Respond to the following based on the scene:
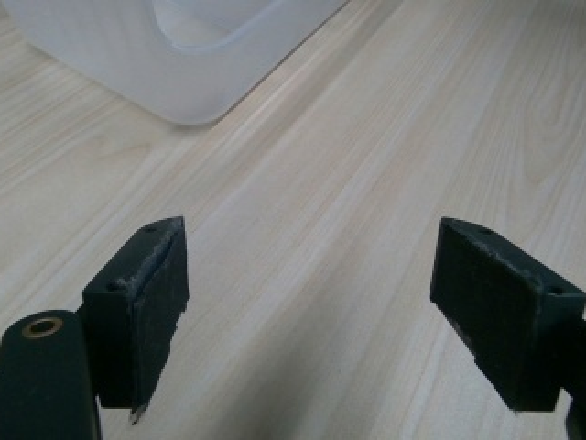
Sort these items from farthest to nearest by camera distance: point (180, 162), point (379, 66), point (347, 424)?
point (379, 66) → point (180, 162) → point (347, 424)

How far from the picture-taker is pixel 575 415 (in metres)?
0.068

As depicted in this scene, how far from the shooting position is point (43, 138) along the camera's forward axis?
0.595ft

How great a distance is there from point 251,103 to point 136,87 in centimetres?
5.9

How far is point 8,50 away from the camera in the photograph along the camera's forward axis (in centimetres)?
21.0

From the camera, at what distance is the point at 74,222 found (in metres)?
0.161

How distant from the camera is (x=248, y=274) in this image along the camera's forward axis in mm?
159

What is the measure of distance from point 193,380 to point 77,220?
0.082m

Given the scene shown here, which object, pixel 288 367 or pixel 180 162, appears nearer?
pixel 288 367

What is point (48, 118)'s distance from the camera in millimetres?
188

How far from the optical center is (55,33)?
183mm

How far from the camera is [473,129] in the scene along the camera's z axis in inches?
8.76

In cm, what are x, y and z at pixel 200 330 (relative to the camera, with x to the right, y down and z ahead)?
(-3.4, 4.1, 14.4)

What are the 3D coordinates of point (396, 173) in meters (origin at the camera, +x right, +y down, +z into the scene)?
(0.051, -0.023, 0.198)

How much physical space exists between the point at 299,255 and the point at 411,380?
6.3cm

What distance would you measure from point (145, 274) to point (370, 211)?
0.129 meters

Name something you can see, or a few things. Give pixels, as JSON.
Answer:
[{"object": "tub", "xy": [182, 46]}]

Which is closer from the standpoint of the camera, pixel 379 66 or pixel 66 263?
pixel 66 263
